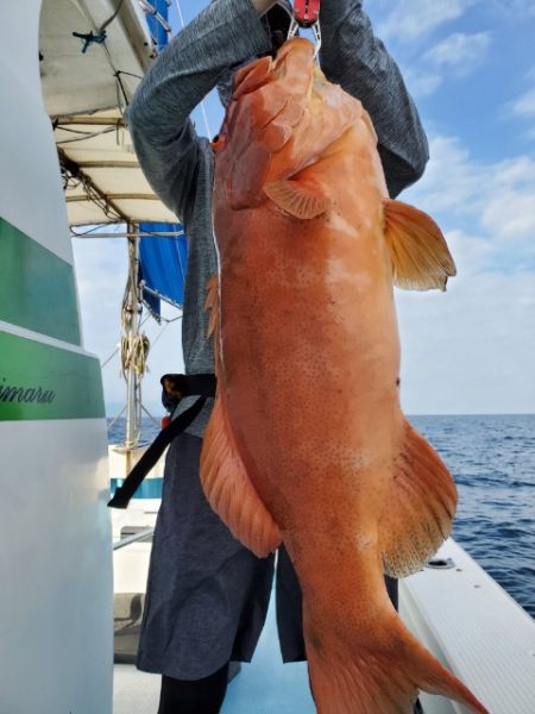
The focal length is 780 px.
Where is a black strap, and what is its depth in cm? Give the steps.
Pixel: (153, 455)
Edge pixels: (111, 507), (202, 396)
Span in the image = sqrt((202 - 111)^2 + (507 - 396)^2) = 144 px
Actual span ≈ 28.0 cm
Distance = focal length * actual span / span in the image = 780 * 28.0 / 144 = 151.7 cm
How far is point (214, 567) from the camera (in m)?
1.441
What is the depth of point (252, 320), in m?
1.121
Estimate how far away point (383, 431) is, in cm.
110.5
